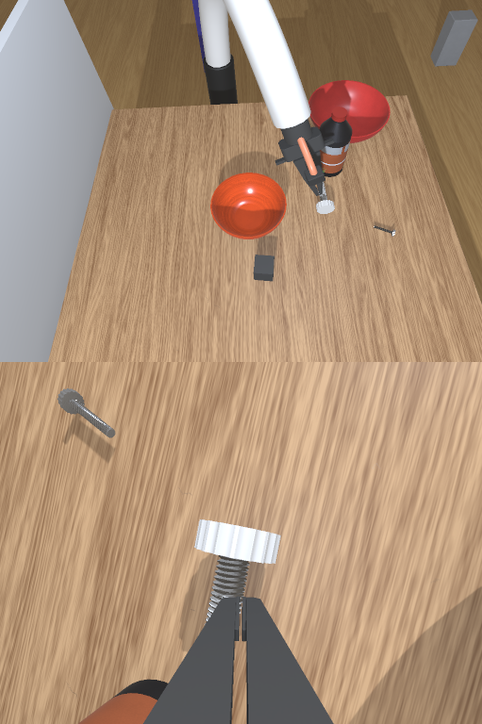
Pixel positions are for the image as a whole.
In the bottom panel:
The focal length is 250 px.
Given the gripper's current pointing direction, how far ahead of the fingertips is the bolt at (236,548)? 0.3 in
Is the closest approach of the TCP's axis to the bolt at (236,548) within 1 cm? no
